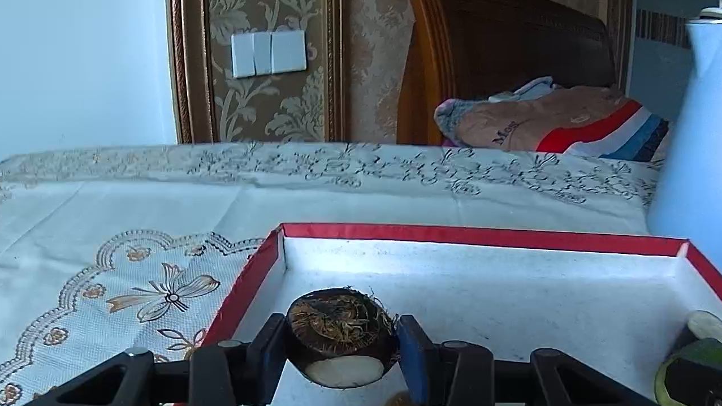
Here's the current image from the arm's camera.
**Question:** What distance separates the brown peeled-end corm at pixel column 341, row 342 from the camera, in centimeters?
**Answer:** 13.2 cm

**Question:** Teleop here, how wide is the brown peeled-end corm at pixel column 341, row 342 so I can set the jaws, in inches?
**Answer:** 1.4 in

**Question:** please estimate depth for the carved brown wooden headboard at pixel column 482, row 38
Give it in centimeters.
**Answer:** 116.7 cm

